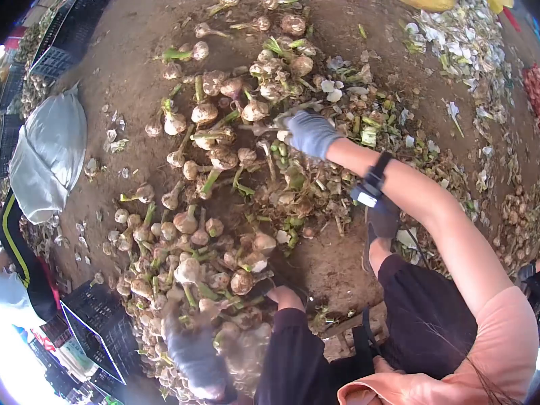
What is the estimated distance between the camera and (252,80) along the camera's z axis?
0.465 metres

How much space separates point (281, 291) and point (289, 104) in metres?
0.472

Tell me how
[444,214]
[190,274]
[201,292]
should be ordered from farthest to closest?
[201,292], [190,274], [444,214]

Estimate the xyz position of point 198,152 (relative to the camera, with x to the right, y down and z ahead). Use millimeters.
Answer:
(-194, -135, 529)

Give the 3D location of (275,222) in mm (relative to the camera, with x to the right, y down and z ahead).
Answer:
(14, 50, 530)

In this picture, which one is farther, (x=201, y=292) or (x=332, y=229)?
(x=332, y=229)

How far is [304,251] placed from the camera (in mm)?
541

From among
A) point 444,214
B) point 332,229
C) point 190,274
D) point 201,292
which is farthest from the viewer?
point 332,229

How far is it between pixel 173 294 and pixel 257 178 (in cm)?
37.7

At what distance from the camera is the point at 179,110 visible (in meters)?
0.513

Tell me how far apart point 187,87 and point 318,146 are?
16.52 inches

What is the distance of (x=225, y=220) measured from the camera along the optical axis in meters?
0.547

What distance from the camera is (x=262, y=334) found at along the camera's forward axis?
467 millimetres

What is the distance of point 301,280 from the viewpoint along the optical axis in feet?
1.841

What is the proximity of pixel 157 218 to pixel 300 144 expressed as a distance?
1.543 feet

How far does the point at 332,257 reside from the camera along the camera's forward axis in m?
0.542

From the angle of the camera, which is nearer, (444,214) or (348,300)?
(444,214)

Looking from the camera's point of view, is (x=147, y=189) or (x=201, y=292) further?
(x=147, y=189)

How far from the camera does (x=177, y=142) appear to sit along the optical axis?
1.725ft

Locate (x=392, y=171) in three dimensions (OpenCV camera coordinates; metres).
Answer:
(0.194, -0.050, 0.286)

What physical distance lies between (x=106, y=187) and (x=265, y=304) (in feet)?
2.249

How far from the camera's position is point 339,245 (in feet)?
1.776

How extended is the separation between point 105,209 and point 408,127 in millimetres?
1054
